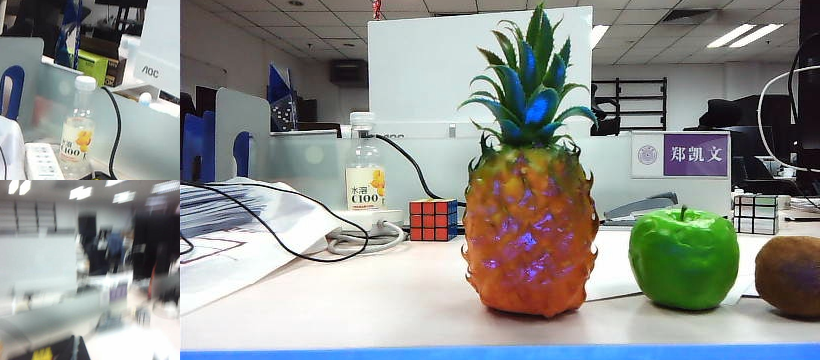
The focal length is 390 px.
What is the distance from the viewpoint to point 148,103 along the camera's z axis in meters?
1.131

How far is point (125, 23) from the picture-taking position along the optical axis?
488.1 cm

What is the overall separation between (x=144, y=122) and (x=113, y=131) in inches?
3.20

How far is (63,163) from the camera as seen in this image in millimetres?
793

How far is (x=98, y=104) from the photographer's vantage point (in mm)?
854

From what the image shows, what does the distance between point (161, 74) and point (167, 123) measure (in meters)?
0.259

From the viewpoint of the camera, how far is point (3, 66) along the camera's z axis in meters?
0.871

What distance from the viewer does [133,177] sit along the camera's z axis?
830 mm

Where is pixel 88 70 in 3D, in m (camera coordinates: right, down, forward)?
(-0.003, -0.055, 1.103)

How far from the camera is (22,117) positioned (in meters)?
0.970

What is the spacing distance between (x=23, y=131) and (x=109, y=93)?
0.873 ft

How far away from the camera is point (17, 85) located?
923mm

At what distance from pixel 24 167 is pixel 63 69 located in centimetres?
26.1

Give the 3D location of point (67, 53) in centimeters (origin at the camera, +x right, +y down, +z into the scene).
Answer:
(-5.9, -9.7, 107.1)

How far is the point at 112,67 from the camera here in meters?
1.164

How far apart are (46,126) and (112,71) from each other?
0.297 meters

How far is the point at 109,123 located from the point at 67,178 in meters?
0.146

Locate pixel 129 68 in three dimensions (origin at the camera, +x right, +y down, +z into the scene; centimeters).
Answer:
(12.0, -6.5, 119.5)
